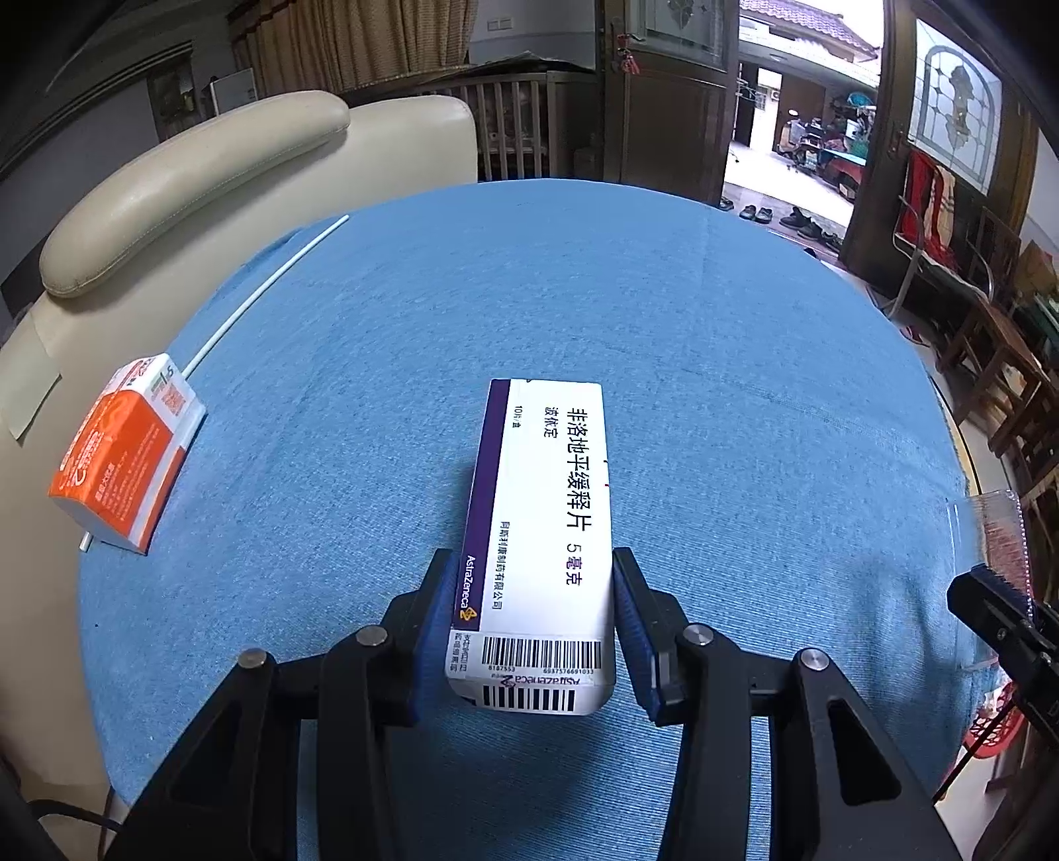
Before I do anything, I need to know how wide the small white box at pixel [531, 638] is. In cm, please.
4.4 cm.
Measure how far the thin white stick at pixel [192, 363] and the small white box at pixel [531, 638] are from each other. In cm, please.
42.3 cm.
